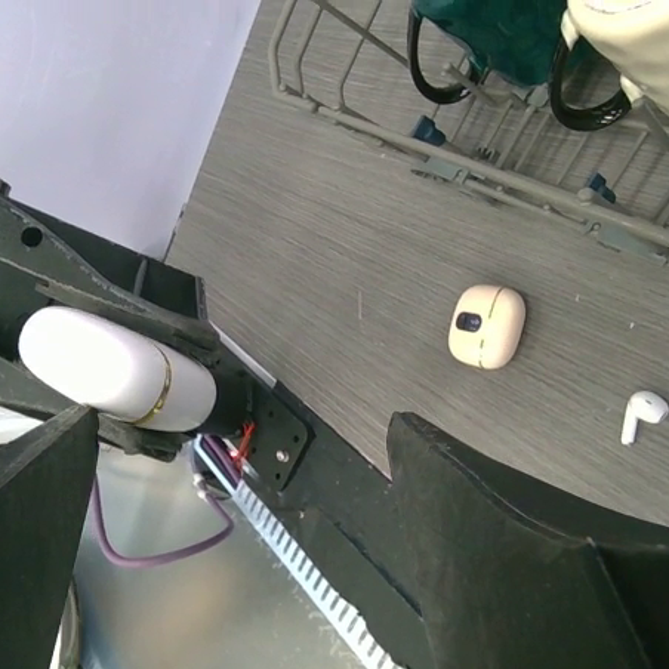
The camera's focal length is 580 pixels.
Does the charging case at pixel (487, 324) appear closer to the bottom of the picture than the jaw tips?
no
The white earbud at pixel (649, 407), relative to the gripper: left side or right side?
right
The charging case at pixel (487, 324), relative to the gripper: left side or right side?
right
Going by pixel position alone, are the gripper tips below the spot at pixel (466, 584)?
no
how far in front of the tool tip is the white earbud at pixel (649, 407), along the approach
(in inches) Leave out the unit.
3.6
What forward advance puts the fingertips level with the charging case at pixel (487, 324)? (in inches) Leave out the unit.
6.6
